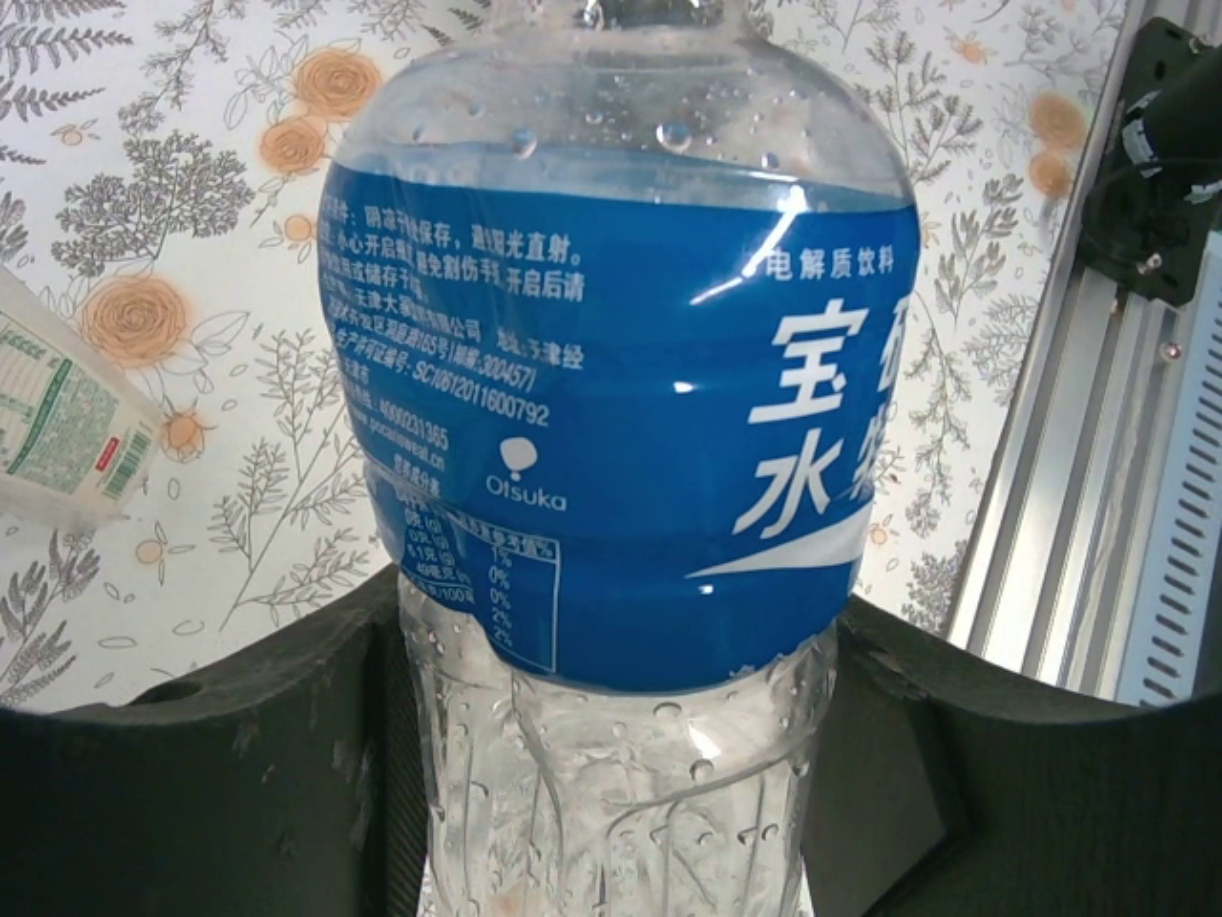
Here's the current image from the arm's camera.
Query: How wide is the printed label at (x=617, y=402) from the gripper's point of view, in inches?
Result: 2.1 in.
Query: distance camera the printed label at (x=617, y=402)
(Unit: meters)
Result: 0.061 m.
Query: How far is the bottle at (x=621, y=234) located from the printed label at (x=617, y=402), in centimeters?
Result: 1.3 cm.
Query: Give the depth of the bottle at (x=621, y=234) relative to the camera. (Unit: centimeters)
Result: 5.7 cm.
